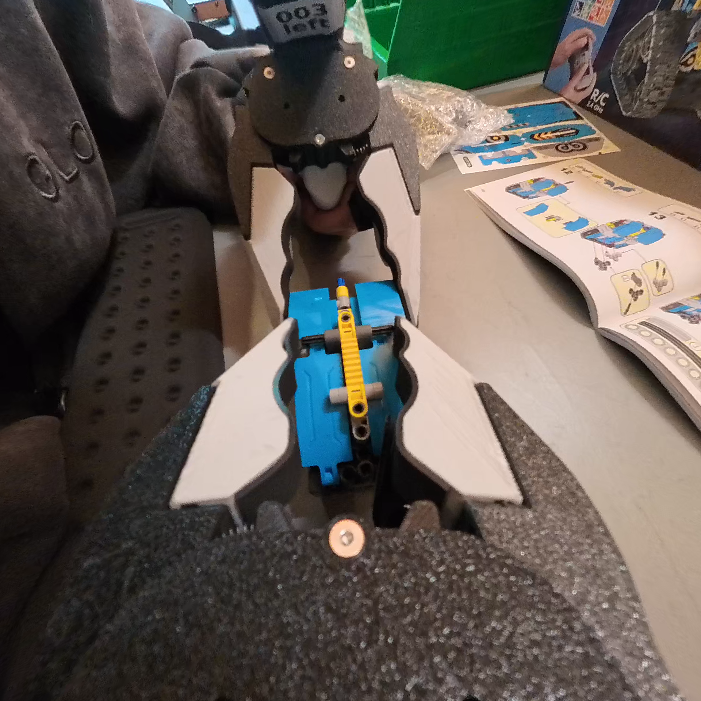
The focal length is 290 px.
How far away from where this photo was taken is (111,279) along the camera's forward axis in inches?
9.54

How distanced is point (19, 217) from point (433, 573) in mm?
264

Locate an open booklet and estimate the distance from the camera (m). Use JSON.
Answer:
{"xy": [606, 258], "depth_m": 0.215}

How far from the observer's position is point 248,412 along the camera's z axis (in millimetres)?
82

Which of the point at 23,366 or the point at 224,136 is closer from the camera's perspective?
the point at 23,366

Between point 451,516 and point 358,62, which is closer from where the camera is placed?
point 451,516

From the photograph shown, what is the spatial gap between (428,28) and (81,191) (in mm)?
394

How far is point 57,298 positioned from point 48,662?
242 mm

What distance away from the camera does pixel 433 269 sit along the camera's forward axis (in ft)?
0.815

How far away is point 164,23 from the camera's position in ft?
0.876

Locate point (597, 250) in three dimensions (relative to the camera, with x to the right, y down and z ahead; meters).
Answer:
(0.185, -0.075, 0.220)

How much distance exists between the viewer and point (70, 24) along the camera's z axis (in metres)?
0.203

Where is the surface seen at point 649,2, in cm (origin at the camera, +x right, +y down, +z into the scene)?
(27.5, -32.0, 27.0)

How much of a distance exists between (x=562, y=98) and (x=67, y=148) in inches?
20.77

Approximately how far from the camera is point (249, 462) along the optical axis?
0.226 feet

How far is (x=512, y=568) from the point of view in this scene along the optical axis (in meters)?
0.048

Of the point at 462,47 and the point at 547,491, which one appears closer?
the point at 547,491

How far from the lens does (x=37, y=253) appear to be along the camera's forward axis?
7.19 inches
